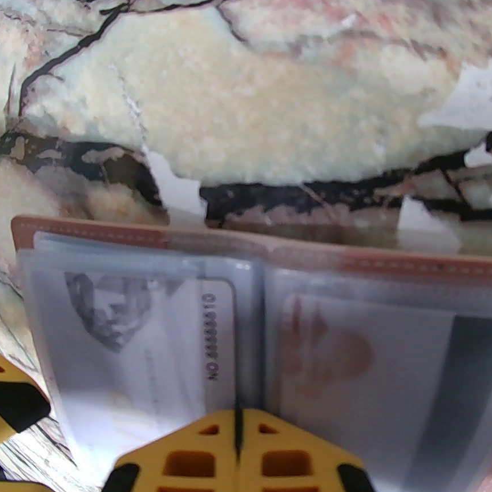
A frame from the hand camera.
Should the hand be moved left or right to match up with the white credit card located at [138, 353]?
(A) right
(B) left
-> B
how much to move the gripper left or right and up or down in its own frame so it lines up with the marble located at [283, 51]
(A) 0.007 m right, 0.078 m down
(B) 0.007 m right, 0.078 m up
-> B
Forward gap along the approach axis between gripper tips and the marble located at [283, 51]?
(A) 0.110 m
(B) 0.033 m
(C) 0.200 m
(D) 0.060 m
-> B
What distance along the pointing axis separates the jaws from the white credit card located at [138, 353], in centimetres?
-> 0.9 cm
